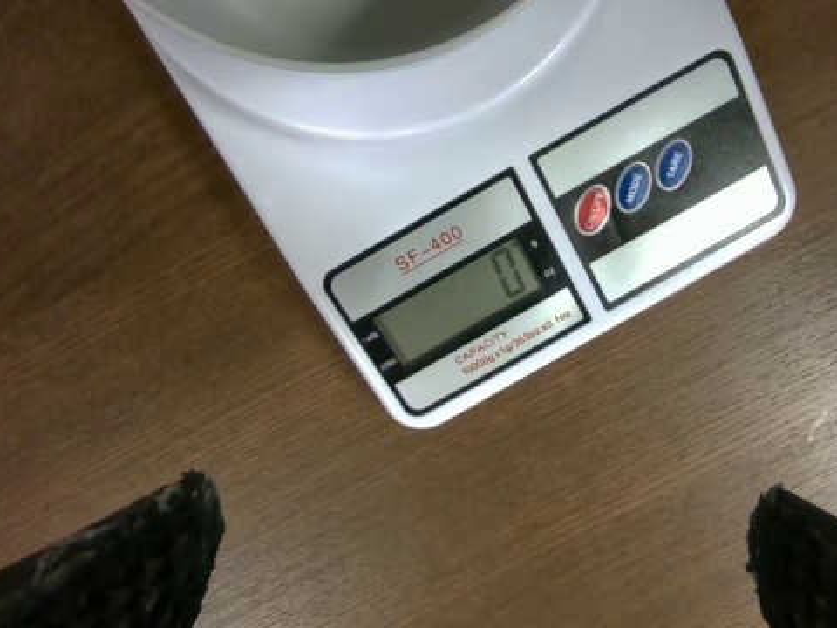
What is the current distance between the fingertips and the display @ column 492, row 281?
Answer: 3.8 in
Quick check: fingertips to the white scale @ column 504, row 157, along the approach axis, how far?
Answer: 4.0 in
